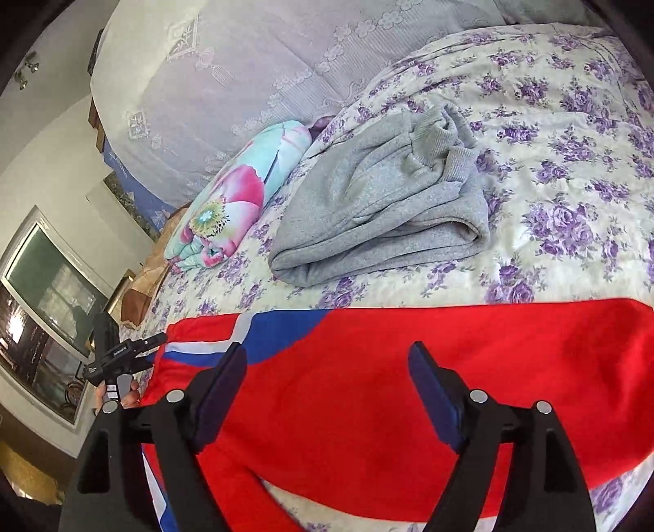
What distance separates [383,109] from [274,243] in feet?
1.145

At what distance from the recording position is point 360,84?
451 millimetres

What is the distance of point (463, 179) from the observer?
7.25 inches

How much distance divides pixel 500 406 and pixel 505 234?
16.7 centimetres

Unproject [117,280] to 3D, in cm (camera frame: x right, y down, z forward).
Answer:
(-150.7, 0.6, 132.6)

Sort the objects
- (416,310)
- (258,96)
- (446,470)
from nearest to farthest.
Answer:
(446,470), (416,310), (258,96)

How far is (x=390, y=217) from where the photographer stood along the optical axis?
203 mm

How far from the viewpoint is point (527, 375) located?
0.344ft

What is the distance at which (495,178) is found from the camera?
216 mm

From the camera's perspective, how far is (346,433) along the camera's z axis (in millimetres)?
148

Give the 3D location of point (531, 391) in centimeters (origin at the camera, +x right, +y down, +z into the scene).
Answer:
(11.5, 6.4, 9.8)

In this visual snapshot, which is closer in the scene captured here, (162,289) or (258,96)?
(258,96)

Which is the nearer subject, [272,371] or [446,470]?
[446,470]

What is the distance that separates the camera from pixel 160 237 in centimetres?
86.2

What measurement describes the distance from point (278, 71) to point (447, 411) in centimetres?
72.6

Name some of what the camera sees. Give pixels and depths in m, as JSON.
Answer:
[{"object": "red leg", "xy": [531, 348], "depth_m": 0.112}, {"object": "folded grey garment", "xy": [379, 216], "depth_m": 0.209}]

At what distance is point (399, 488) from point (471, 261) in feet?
0.572

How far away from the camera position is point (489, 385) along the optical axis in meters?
0.117
